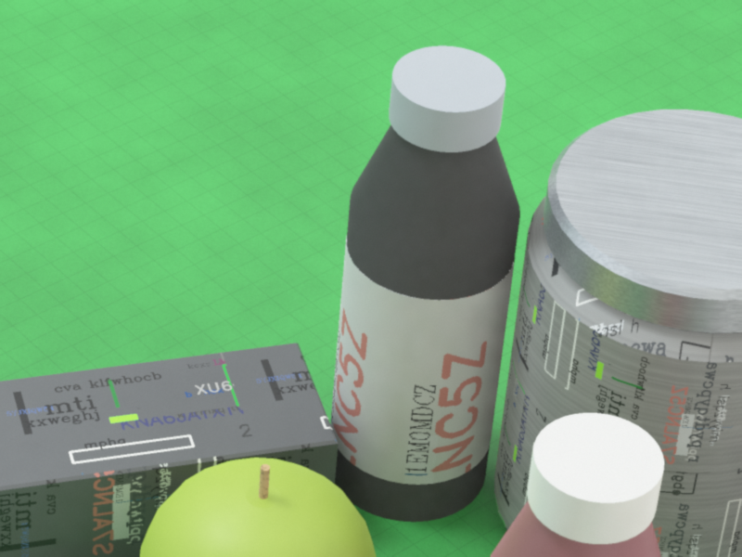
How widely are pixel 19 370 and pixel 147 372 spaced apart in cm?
6.5

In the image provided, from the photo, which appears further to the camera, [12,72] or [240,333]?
[12,72]

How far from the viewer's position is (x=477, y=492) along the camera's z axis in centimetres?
83.5

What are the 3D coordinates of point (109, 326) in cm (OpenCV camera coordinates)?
(-8.0, 1.5, 88.3)

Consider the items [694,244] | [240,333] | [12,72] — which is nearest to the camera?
[694,244]

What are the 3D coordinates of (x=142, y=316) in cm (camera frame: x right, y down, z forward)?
(-7.1, 1.2, 88.8)

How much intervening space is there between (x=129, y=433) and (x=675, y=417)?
6.02 inches

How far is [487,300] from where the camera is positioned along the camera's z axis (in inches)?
30.73

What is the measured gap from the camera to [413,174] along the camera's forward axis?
0.76m

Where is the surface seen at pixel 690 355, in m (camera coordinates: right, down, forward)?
(0.083, 0.020, 0.740)

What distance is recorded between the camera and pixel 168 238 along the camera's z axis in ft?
3.01

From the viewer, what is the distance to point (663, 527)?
2.552 ft

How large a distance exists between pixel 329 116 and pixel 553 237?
0.761ft

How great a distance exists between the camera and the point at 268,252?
917 mm

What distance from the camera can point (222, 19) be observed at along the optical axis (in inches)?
40.00

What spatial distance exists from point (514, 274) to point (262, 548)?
0.21m

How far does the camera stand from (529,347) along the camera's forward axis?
2.548ft

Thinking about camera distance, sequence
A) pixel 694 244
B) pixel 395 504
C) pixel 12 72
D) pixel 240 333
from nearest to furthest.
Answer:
pixel 694 244 < pixel 395 504 < pixel 240 333 < pixel 12 72

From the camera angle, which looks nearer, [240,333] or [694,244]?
[694,244]

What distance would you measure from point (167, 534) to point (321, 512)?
0.04 meters

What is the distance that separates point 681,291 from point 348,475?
138 mm

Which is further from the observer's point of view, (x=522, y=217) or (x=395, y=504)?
(x=522, y=217)

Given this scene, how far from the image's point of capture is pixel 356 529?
75.2cm
